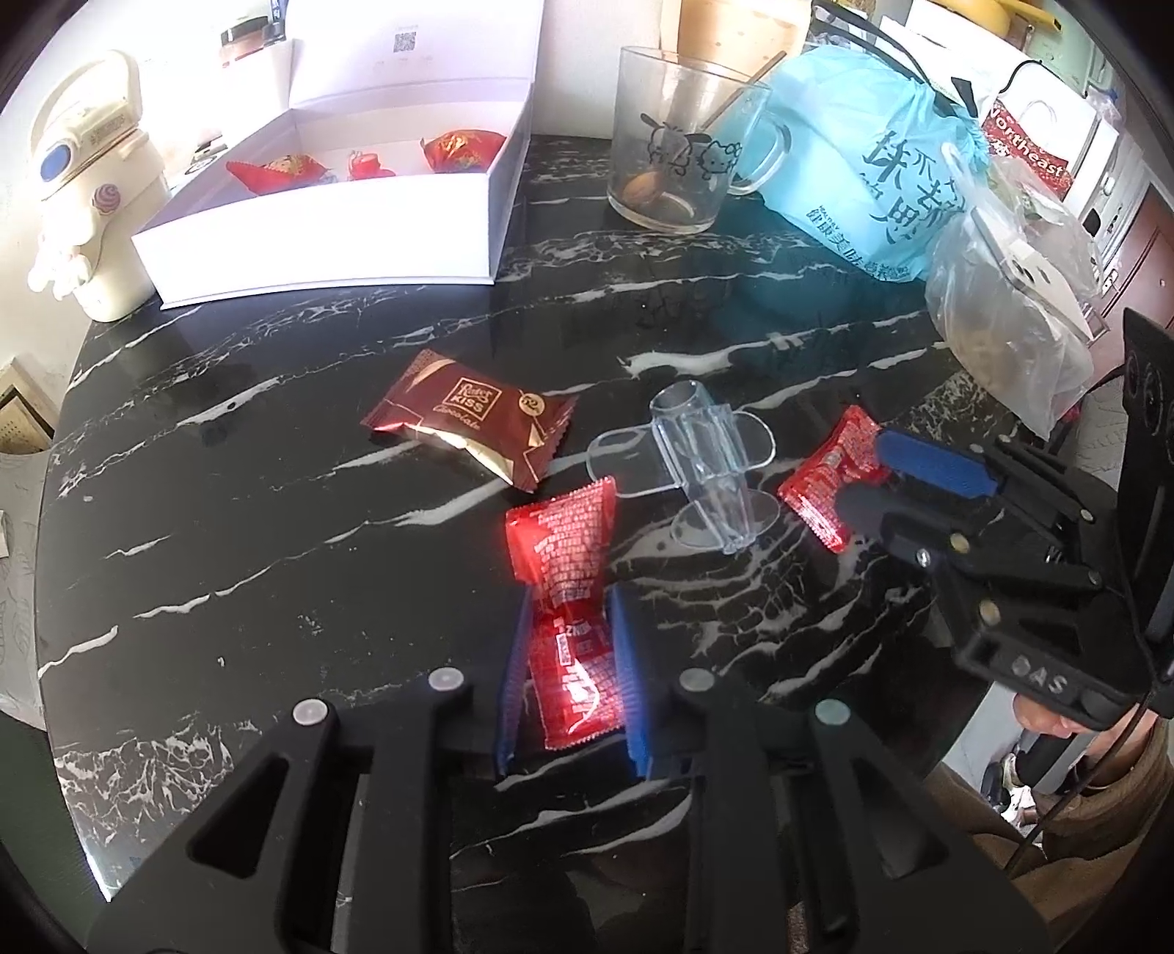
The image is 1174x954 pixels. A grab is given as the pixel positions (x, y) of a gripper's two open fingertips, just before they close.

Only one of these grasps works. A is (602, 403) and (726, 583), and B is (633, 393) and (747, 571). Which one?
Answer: B

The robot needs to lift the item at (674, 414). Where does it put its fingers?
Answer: [[646, 514], [744, 436]]

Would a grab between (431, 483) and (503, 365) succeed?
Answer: Yes

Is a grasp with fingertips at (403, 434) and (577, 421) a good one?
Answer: No

